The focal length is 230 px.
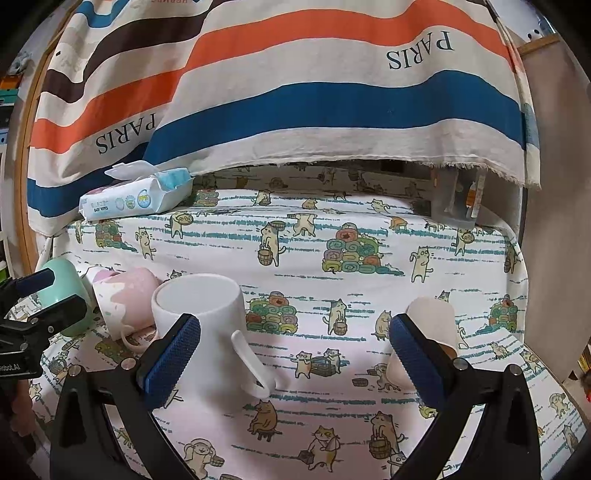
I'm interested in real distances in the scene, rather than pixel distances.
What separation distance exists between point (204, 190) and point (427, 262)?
1.244 feet

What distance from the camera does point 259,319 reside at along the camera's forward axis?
30.6 cm

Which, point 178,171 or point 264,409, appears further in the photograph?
point 178,171

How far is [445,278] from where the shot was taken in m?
0.27

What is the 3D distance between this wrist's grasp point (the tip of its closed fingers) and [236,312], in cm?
5.1

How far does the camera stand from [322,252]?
0.27 m

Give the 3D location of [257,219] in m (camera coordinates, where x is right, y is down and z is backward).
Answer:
(-0.046, -0.036, -0.270)

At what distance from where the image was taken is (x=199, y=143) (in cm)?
31.9

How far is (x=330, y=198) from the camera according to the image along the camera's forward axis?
1.158 feet

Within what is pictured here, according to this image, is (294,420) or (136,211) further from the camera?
(136,211)

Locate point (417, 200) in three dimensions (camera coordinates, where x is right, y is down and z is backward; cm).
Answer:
(22.3, -8.9, -36.5)

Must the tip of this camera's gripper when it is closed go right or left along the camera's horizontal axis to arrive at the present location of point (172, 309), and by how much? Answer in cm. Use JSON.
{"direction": "left", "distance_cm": 8.7}

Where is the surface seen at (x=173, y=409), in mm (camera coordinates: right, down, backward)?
(-115, 151, -151)

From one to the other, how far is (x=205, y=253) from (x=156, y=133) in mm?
246

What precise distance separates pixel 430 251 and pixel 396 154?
0.14 m

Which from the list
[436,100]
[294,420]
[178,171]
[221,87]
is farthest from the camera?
[178,171]

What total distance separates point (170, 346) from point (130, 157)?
0.43 m

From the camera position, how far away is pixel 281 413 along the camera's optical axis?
0.17m

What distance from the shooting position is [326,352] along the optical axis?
0.25m

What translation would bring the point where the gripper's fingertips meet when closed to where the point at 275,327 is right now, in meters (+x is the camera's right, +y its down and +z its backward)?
(-0.029, 0.071, -0.169)

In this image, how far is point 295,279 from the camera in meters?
0.29

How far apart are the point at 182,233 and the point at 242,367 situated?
200 mm

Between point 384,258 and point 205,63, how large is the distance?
1.288ft

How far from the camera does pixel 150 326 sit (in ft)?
0.87

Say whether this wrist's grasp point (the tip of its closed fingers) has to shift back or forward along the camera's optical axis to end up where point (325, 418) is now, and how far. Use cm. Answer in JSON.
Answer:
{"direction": "forward", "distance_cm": 3.1}

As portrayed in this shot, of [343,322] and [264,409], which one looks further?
[343,322]

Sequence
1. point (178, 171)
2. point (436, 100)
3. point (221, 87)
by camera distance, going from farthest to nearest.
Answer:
point (178, 171) → point (221, 87) → point (436, 100)
